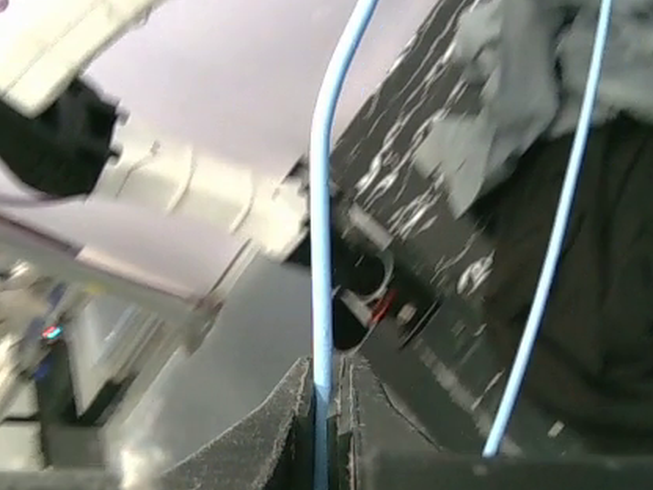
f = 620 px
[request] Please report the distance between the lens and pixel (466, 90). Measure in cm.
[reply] approx. 75.7 centimetres
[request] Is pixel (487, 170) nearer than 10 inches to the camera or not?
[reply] no
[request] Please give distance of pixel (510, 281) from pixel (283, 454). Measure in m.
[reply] approx. 0.469 metres
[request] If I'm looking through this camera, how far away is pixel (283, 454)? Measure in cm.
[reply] approx. 8.3 centimetres
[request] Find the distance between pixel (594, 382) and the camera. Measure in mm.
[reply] approx. 444 millimetres
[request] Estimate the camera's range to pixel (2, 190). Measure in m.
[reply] approx. 0.824 metres
